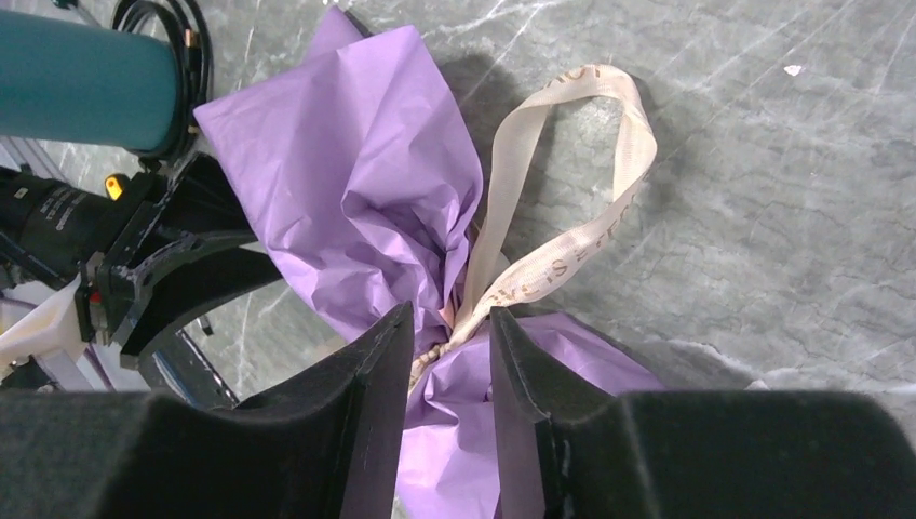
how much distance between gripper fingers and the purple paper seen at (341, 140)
14.3 cm
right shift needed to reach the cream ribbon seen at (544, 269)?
Yes
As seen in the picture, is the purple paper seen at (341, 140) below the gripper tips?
No
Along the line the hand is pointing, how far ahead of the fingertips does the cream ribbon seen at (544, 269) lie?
4.7 cm
